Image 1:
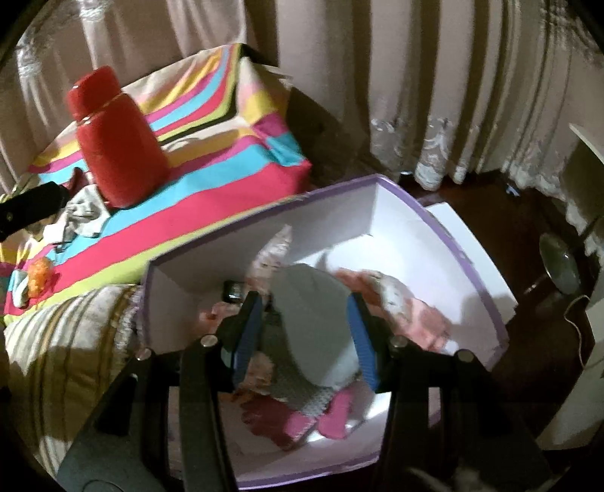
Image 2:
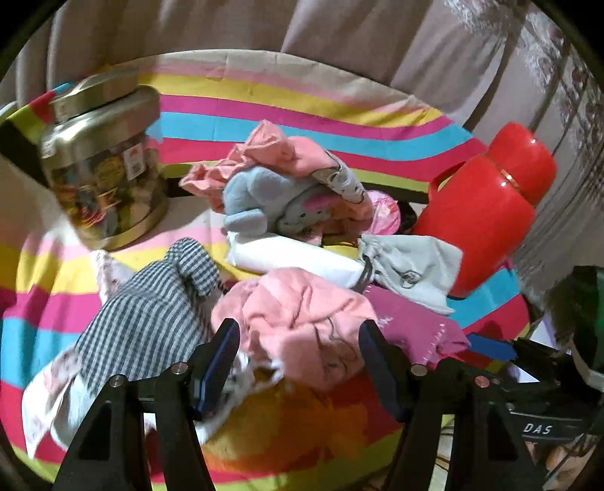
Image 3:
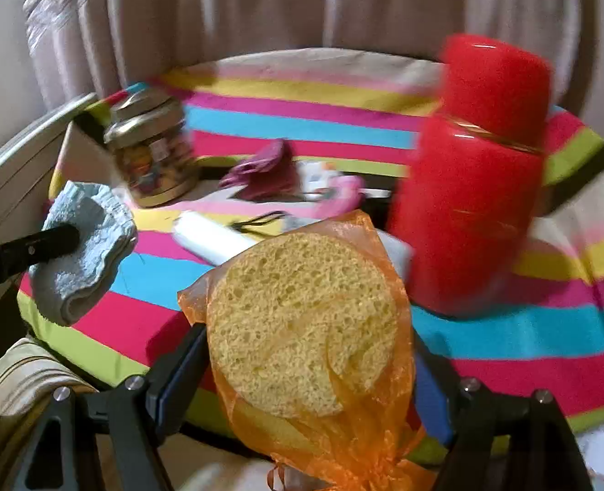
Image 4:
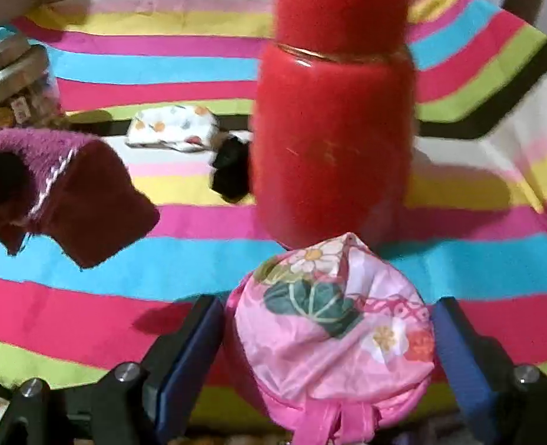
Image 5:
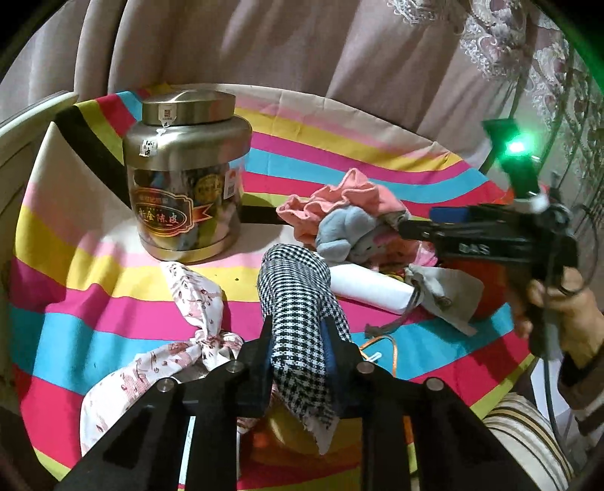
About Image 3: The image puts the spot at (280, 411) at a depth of 86 mm.
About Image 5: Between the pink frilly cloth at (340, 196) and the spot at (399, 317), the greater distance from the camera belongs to the spot at (399, 317).
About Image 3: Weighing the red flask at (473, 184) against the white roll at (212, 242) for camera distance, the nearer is the red flask.
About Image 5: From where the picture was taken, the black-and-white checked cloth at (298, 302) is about 122 mm away.
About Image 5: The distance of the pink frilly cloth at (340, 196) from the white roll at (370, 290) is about 103 mm.
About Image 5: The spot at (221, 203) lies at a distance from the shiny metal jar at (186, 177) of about 49 mm.
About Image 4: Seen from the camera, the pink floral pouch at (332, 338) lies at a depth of 104 mm.
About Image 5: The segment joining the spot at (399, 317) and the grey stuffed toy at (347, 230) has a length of 127 mm.
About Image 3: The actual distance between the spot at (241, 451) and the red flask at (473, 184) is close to 250 mm.
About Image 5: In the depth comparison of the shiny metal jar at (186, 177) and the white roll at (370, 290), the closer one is the shiny metal jar.
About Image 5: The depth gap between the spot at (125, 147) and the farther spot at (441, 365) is 67 mm.
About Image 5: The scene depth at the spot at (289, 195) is 390 mm.
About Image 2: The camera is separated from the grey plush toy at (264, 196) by 157 mm.
